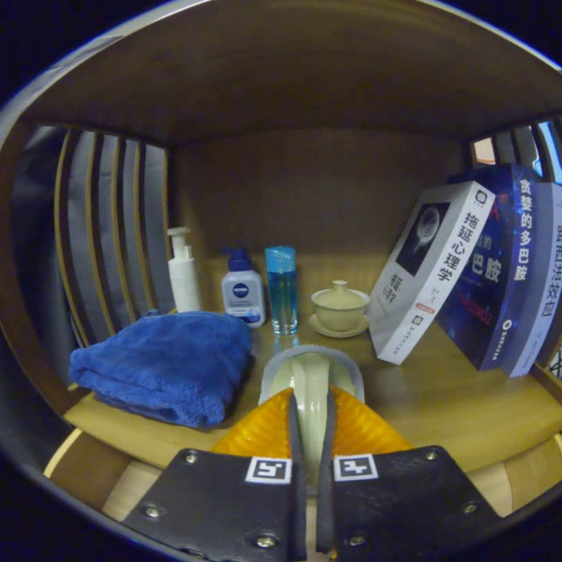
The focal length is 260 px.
- open gripper how much for the small pot? (Unit: centimetres)
- About 7.7 cm.
- Give me the depth of the small pot. (Unit: centimetres)
- It's roughly 33.4 cm from the lens.
